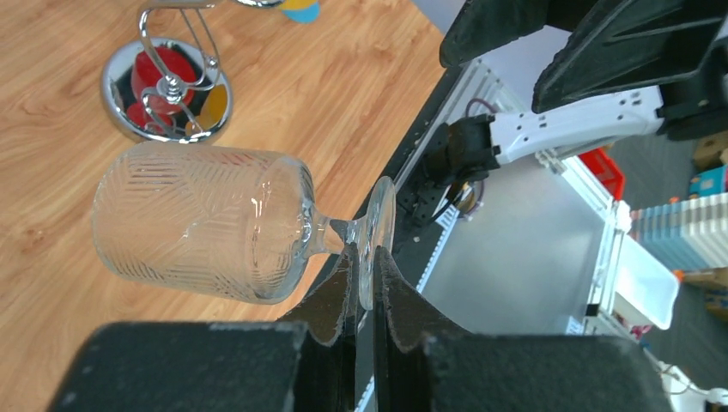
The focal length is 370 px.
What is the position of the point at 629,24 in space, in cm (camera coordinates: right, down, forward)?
(10.5, -7.5, 14.8)

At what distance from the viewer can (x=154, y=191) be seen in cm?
14.0

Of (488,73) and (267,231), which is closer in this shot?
(267,231)

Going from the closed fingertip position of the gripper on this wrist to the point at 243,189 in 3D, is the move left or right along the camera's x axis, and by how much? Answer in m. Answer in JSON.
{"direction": "left", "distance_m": 0.045}

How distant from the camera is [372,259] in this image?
126mm

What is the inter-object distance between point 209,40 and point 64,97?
188 mm

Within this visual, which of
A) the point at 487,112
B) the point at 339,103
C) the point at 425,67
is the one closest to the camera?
the point at 339,103

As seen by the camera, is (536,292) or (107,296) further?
(536,292)

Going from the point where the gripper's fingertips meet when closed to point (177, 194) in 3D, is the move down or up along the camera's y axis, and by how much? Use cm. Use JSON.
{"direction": "up", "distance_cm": 2.3}

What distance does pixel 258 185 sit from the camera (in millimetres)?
136

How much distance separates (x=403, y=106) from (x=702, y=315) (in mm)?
3307

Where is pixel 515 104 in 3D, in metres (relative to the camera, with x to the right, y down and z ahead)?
(0.316, -0.230, 0.807)

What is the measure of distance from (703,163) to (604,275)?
3.42 m

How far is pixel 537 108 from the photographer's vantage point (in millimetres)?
156

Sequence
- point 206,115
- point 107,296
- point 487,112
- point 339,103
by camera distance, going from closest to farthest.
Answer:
point 107,296 < point 206,115 < point 339,103 < point 487,112

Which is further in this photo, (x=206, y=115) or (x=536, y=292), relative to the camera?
(x=536, y=292)

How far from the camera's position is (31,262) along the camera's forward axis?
36.6 centimetres

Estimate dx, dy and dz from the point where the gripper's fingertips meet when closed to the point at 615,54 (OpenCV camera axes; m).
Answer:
(0.106, -0.084, 0.007)

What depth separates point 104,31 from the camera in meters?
0.45

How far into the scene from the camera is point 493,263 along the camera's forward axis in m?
0.67

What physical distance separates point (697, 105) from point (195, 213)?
1.700ft

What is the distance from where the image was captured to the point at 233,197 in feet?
0.44

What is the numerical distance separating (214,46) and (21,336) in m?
0.39

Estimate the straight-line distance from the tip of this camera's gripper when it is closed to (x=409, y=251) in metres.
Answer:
0.45

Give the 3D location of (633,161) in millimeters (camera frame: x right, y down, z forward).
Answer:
(1964, -357, 2740)

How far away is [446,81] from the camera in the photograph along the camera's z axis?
2.406 ft

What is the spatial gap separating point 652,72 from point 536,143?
341 mm
